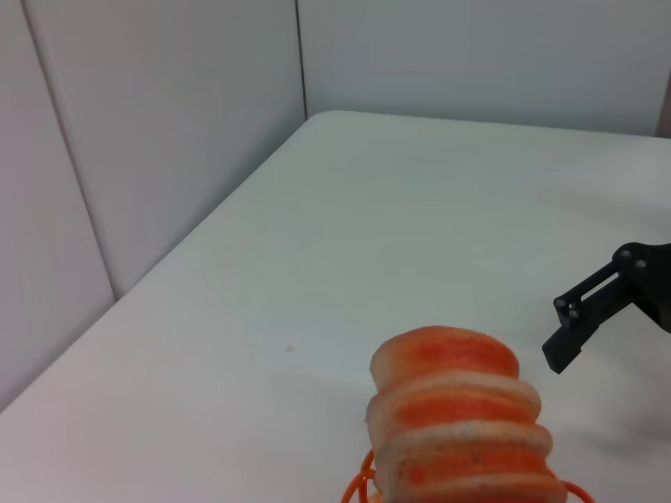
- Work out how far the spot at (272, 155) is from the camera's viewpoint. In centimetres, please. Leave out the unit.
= 66.0
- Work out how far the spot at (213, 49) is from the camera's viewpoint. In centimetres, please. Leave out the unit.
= 54.5
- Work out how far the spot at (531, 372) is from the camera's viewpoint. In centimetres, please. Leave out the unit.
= 39.0
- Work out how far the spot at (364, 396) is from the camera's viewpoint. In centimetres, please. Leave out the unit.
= 38.0
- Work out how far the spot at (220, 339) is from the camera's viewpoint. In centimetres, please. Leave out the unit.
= 42.8
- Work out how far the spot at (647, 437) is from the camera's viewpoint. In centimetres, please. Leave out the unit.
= 34.6
